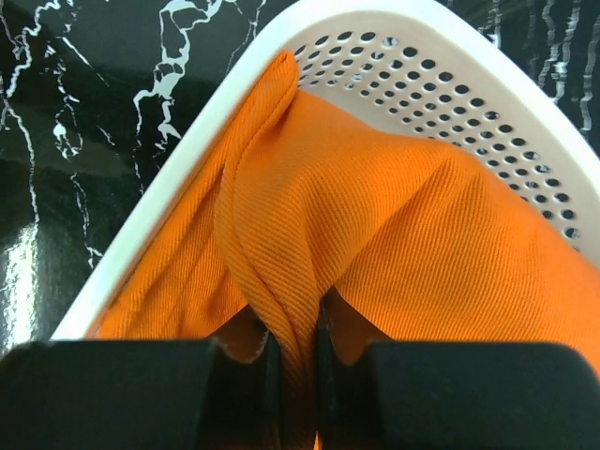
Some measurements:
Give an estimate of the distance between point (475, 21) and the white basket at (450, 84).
About 4.6 inches.
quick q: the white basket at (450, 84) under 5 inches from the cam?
No.
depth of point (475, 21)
About 10.5 inches.
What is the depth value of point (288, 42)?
About 5.9 inches.
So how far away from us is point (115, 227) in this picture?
About 8.5 inches.
